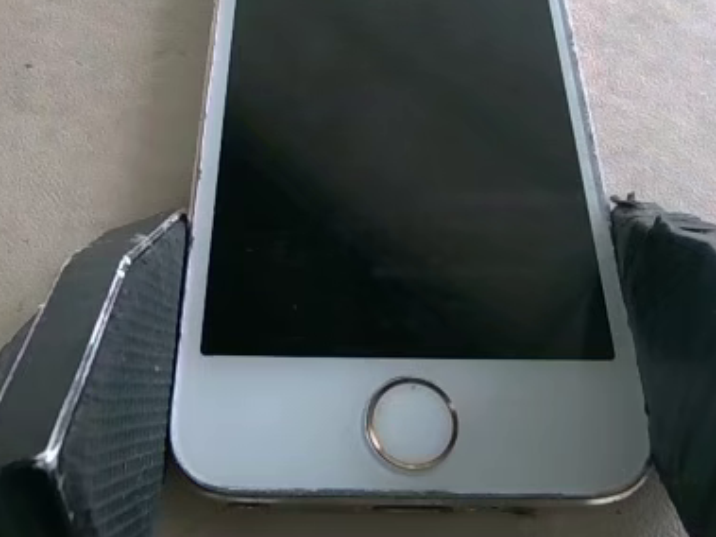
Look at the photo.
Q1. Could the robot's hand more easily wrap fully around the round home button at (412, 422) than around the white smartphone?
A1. yes

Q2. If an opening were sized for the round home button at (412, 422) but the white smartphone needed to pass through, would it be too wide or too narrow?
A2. too narrow

